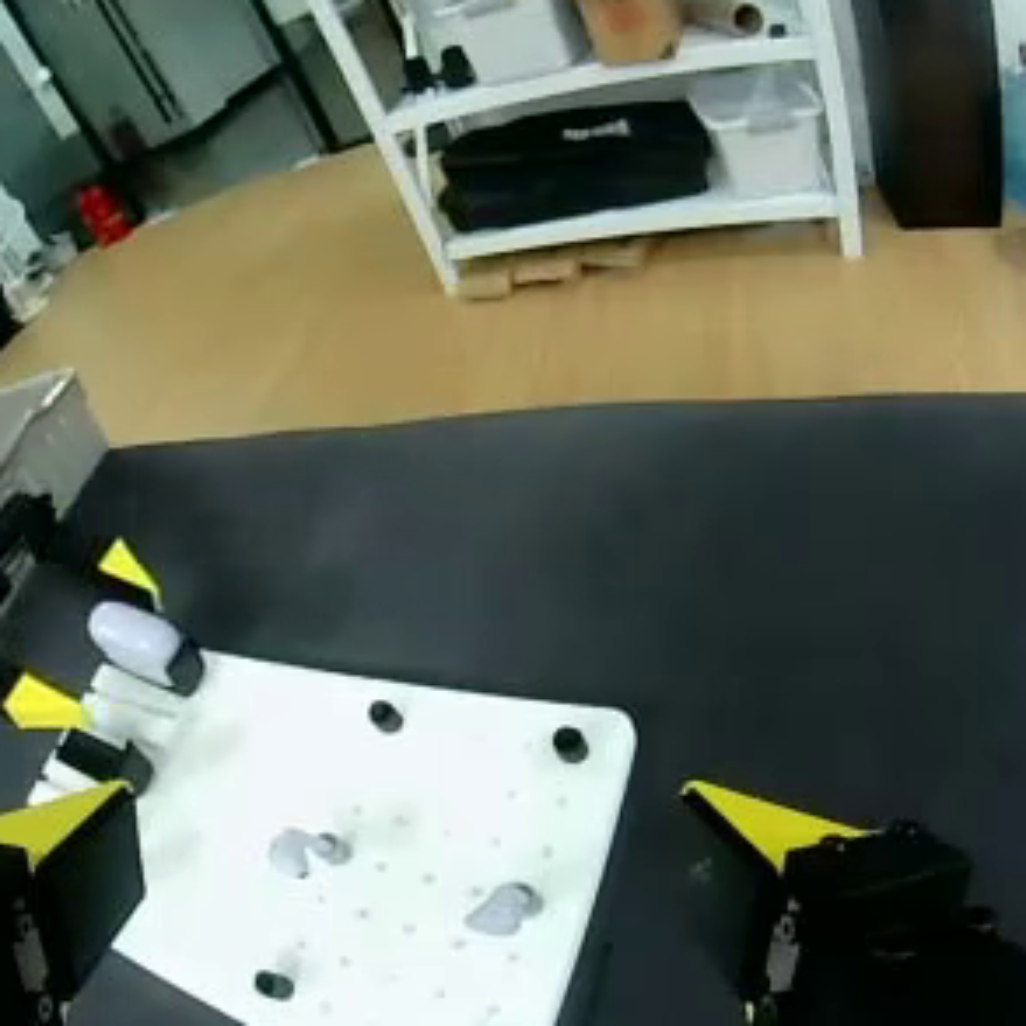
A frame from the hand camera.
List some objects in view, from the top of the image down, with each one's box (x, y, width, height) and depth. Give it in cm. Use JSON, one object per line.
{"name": "white metal shelf", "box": [389, 28, 427, 109], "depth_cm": 130.4}
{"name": "black bag", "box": [441, 98, 270, 133], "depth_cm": 178.2}
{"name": "white metal shelf", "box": [445, 189, 399, 74], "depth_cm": 162.8}
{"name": "light gray oval object", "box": [88, 602, 94, 84], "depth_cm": 32.9}
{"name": "gray plastic peg", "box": [270, 826, 84, 53], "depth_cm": 24.5}
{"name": "light gray oval object", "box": [466, 882, 77, 56], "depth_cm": 21.7}

